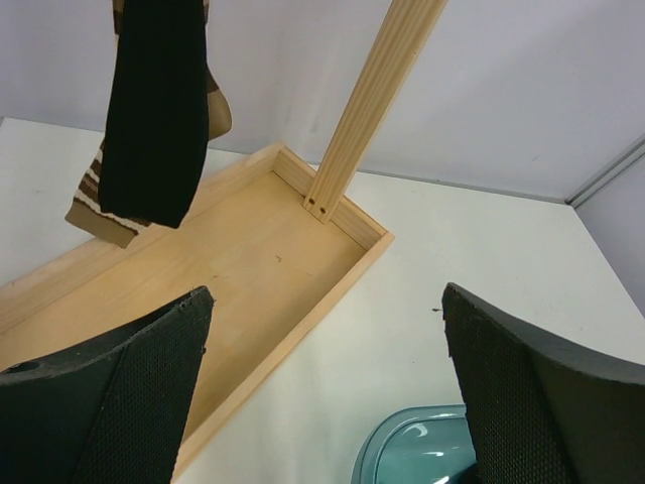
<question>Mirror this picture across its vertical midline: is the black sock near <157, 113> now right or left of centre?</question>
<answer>right</answer>
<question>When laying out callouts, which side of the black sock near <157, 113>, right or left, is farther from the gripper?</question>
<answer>left</answer>
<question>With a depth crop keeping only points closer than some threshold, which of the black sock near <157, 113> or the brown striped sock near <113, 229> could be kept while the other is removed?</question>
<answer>the black sock</answer>
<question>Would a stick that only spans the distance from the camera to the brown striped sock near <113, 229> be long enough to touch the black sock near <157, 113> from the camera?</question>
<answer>yes</answer>
